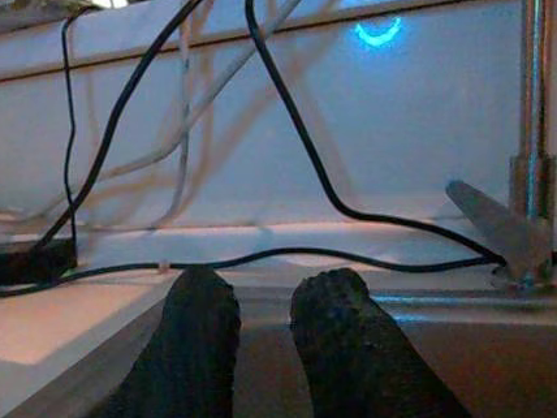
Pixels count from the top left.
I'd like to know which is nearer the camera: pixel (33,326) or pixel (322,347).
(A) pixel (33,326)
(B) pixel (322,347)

(B) pixel (322,347)

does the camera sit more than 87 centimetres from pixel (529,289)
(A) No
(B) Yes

(A) No

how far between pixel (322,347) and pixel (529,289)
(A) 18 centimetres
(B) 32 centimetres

(B) 32 centimetres

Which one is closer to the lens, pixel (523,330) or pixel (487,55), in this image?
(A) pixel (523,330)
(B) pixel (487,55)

(A) pixel (523,330)

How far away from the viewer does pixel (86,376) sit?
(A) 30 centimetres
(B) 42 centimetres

(A) 30 centimetres

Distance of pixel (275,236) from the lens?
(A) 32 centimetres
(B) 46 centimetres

(B) 46 centimetres

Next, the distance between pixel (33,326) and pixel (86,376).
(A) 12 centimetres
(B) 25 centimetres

(A) 12 centimetres

